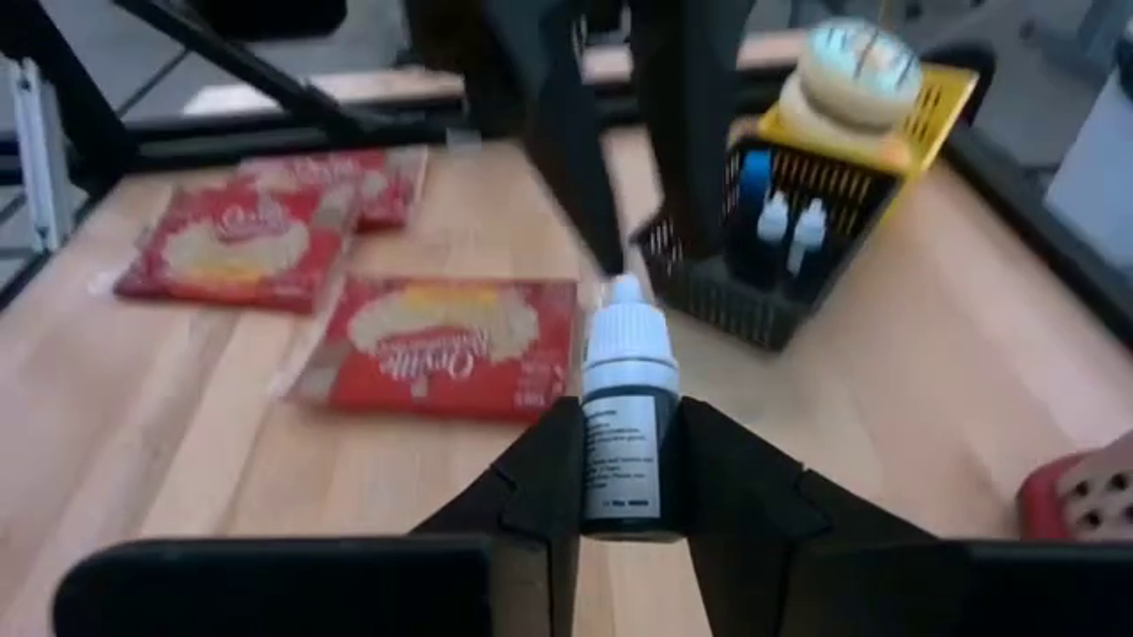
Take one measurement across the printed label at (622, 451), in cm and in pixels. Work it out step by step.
Actual size ≈ 1.8 cm
Endpoints: (622, 397), (622, 517)
Size in pixels = 517 − 397 = 120 px
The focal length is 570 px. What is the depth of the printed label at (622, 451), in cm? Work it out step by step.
Depth = focal length × actual size / size in pixels = 570 × 1.8 / 120 = 8.6 cm
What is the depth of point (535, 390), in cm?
31.0
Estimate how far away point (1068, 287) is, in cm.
35.2
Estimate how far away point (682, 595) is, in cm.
24.5
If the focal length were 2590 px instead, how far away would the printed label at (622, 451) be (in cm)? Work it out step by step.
Depth = focal length × actual size / size in pixels = 2590 × 1.8 / 120 = 38.9 cm
